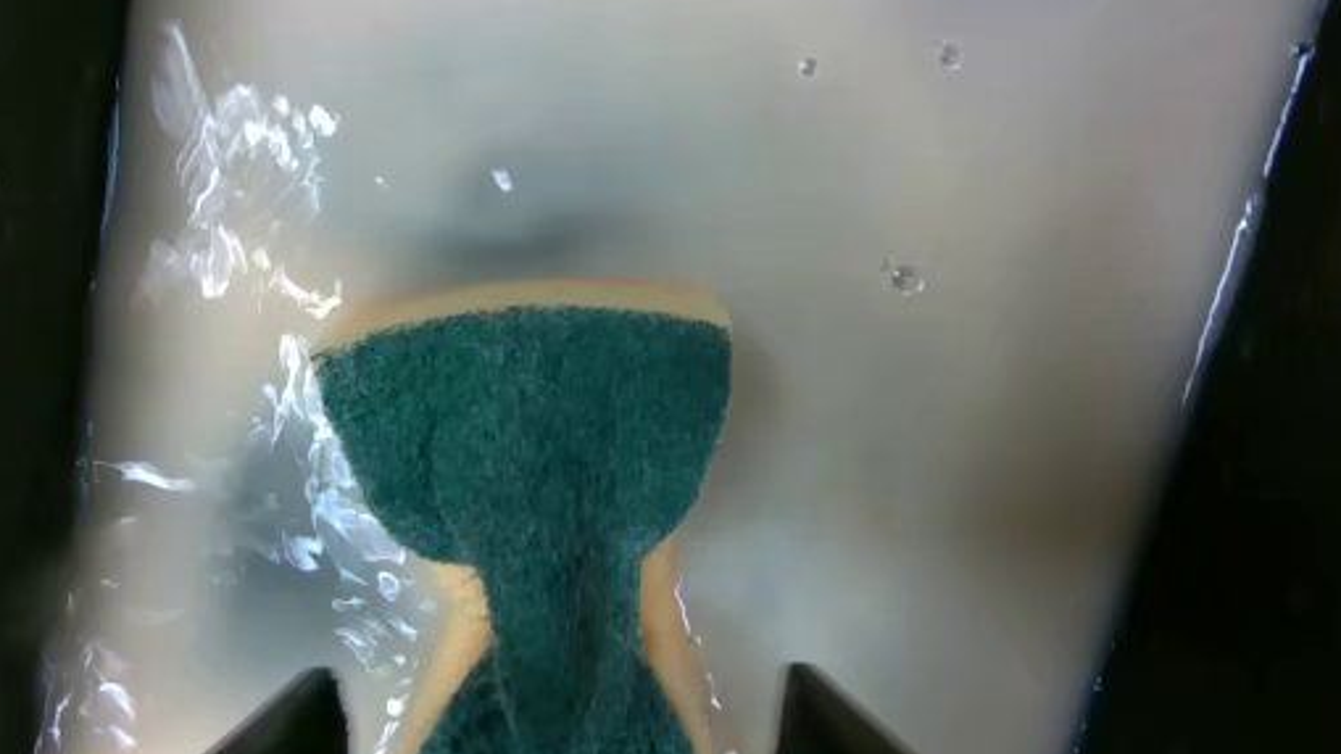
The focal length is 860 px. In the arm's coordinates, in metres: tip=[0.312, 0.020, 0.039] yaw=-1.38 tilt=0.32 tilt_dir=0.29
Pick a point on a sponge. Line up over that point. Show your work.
Sponge: pixel (525, 396)
Spot straight below the gripper: (558, 699)
Error right in the image ≈ -0.005 m
Error up in the image ≈ 0.034 m
Image right, in the arm's axes = (cos(yaw), sin(yaw)) = (cos(-1.38), sin(-1.38)) = (0.190, -0.982)
Image up, in the arm's axes = (-sin(yaw), cos(yaw)) = (0.982, 0.190)
Move = error right · image right + error up · image up = -0.005 · (0.190, -0.982) + 0.034 · (0.982, 0.190) = (0.032, 0.011) m
Goal = tip + move = (0.312, 0.020) + (0.032, 0.011) = (0.344, 0.031) m
Length of the move = √(0.032² + 0.011²) = 0.034 m
Lined up before moving (within 0.02 m)? 0.034 ≥ 0.02, so no
